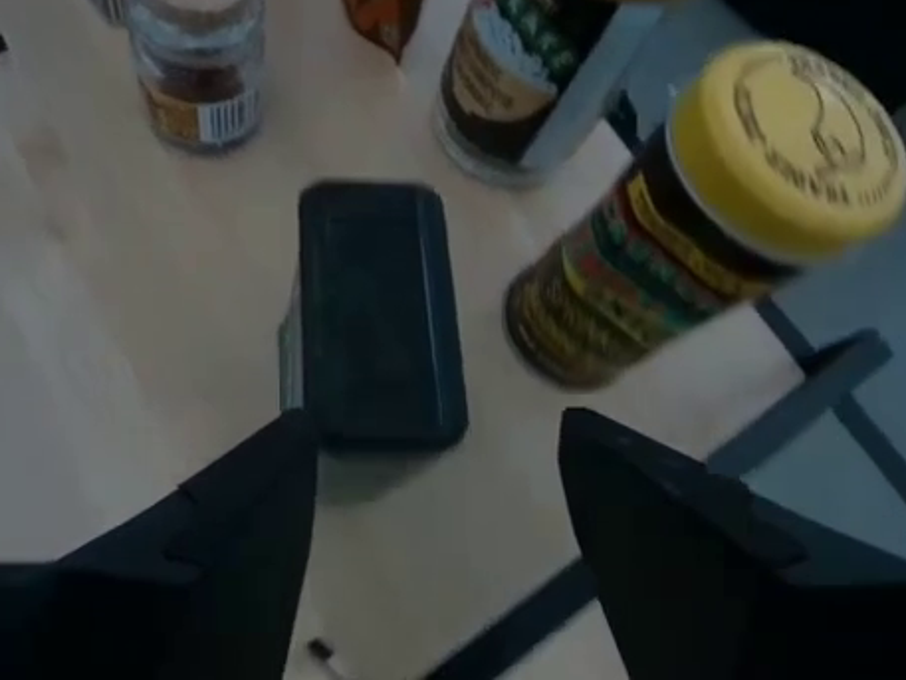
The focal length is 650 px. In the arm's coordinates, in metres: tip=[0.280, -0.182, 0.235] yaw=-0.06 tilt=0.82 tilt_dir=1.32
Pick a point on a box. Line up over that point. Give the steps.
Box: pixel (375, 343)
Where the gripper would land: (436, 445)
Offset right in the picture ~ -0.011 m
Offset up in the picture ~ 0.018 m
Picture right, in the arm's axes = (cos(yaw), sin(yaw)) = (cos(-0.06), sin(-0.06)) = (0.998, -0.060)
Picture up, in the arm's axes = (-sin(yaw), cos(yaw)) = (0.060, 0.998)
Move = offset right * picture right + offset up * picture up = -0.011 * (0.998, -0.060) + 0.018 * (0.060, 0.998) = (-0.010, 0.019) m
Goal = tip + move = (0.280, -0.182) + (-0.010, 0.019) = (0.270, -0.163) m
Distance to move = sqrt((-0.010)**2 + 0.019**2) = 0.021 m
Lined up before moving (within 0.02 m)? 0.021 >= 0.02, so no
